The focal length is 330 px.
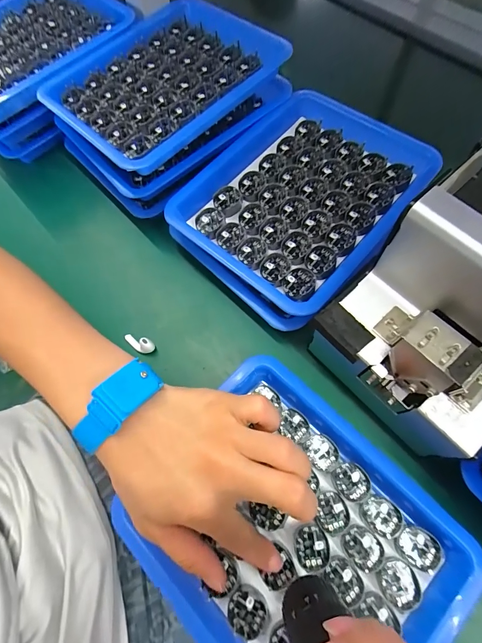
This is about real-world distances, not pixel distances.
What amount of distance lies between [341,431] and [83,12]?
0.530m

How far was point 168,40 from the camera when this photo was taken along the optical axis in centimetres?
36.0

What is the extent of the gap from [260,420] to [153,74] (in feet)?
1.191

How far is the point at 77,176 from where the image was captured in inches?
15.98

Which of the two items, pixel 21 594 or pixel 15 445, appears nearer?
pixel 21 594

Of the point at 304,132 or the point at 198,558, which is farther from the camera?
the point at 304,132

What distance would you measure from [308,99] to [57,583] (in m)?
0.528

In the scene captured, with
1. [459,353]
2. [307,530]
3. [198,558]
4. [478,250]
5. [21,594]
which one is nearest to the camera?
[478,250]

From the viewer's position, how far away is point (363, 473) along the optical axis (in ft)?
0.833

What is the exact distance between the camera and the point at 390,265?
0.794ft

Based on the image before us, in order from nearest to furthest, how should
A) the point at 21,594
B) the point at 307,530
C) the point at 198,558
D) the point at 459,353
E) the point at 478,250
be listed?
the point at 478,250 < the point at 459,353 < the point at 198,558 < the point at 307,530 < the point at 21,594

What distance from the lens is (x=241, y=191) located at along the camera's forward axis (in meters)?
0.325

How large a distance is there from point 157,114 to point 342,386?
1.028 ft

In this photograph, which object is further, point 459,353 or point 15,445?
point 15,445

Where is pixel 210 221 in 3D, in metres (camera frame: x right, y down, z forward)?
(-0.029, -0.094, 0.315)

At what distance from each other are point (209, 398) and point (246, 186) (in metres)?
0.212

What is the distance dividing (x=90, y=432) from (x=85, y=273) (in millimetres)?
218

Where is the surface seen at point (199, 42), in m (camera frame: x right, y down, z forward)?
(-0.045, -0.300, 0.359)

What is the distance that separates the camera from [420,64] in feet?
2.736

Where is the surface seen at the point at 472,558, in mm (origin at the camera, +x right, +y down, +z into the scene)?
(152, 155, 217)

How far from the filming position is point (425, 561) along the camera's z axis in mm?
231

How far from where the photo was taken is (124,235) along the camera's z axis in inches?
14.79

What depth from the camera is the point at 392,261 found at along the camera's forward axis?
240 mm
